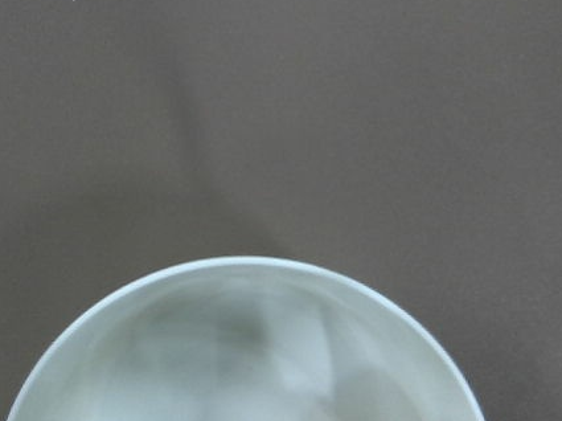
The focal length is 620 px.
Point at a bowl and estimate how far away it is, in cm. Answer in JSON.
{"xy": [119, 405], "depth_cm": 18.7}
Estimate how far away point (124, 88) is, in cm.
18.7
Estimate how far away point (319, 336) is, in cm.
18.3
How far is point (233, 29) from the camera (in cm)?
18.6
